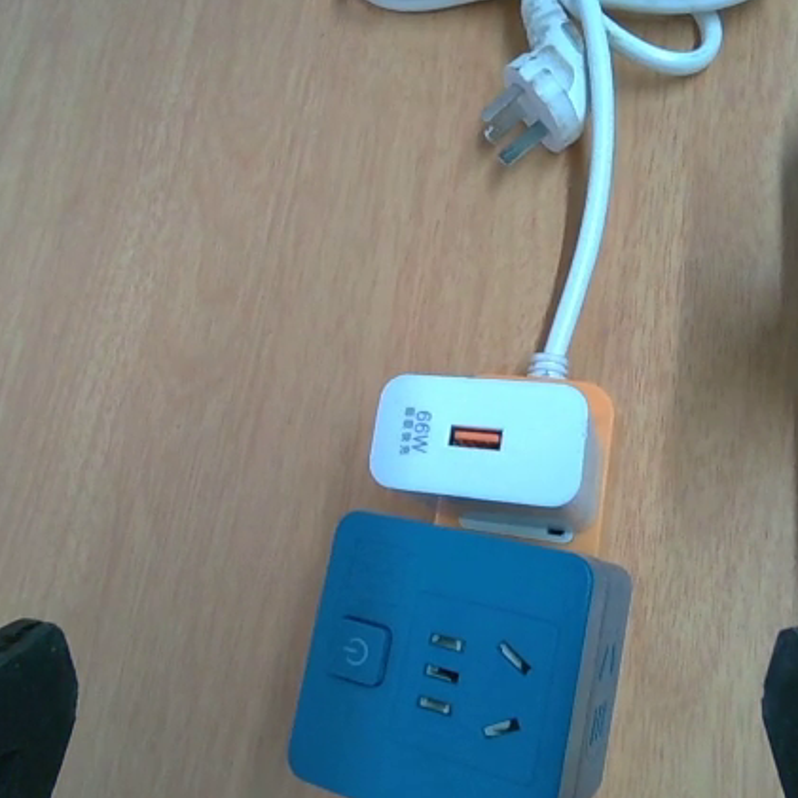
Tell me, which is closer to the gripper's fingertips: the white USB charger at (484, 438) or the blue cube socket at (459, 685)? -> the blue cube socket
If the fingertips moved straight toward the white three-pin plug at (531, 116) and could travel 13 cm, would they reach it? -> no
